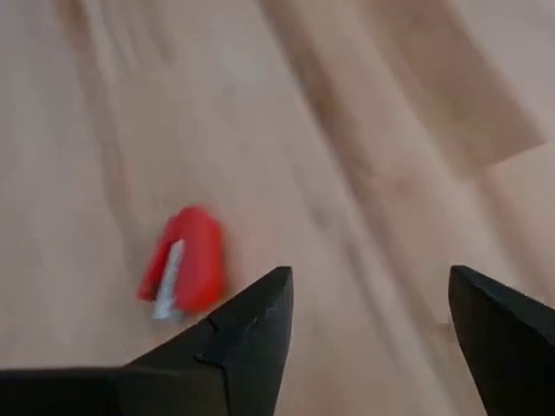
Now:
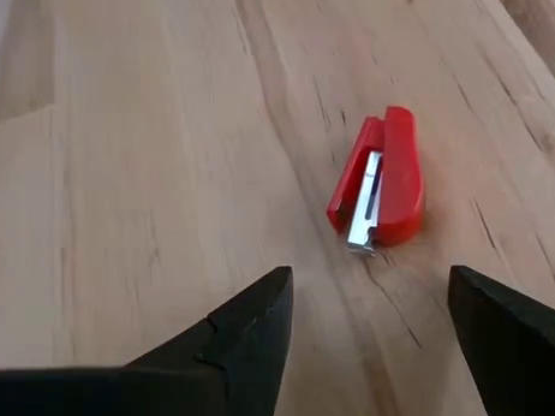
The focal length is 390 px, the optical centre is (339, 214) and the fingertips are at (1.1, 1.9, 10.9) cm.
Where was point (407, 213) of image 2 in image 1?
[196, 293]
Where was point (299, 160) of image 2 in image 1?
[131, 245]
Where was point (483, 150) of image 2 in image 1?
[274, 229]
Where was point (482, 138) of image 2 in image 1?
[274, 219]
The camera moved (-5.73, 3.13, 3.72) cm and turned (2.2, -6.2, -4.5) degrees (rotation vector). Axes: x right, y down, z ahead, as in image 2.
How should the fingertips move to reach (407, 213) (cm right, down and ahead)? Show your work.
In image 1: (196, 293)
Lens distortion: small
Corrected for the turn = (196, 293) rotated by (-2.2, 6.2, 4.5) degrees = (235, 296)
Shift in x = 235 - 407 = -172 px
Pixels from centre = 235 - 339 = -104 px
Depth = (focal length × move right - pixels from centre × move ahead) / shift = (390 × (-5.73) - (-104) × 3.72) / (-172) = (-2234.7 - (-386.88)) / (-172) = -1847.82 / (-172) = 10.7 cm
Right of the camera = (x - centre x) × depth / focal length = (407 - 339) × 10.7 / 390 = 1.9 cm
Down from the camera = (y - centre y) × depth / focal length = (213 - 214) × 10.7 / 390 = 0.0 cm
Offset = (right, down, depth) - fingertips = (1.9, 0.0, 10.7) - (1.1, 1.9, 10.9) = (0.8, -1.9, -0.2) cm
Would the fingertips close on that exact spot? no
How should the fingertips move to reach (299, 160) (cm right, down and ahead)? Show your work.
In image 1: (131, 245)
Lens distortion: small
Corrected for the turn = (131, 245) rotated by (-2.2, 6.2, 4.5) degrees = (180, 244)
Shift in x = 180 - 299 = -119 px
Pixels from centre = 180 - 339 = -159 px
Depth = (focal length × move right - pixels from centre × move ahead) / shift = (390 × (-5.73) - (-159) × 3.72) / (-119) = (-2234.7 - (-591.48)) / (-119) = -1643.22 / (-119) = 13.8 cm
Right of the camera = (x - centre x) × depth / focal length = (299 - 339) × 13.8 / 390 = -1.4 cm
Down from the camera = (y - centre y) × depth / focal length = (160 - 214) × 13.8 / 390 = -1.9 cm
Offset = (right, down, depth) - fingertips = (-1.4, -1.9, 13.8) - (1.1, 1.9, 10.9) = (-2.5, -3.8, 2.9) cm
Would the fingertips close on that exact spot? no
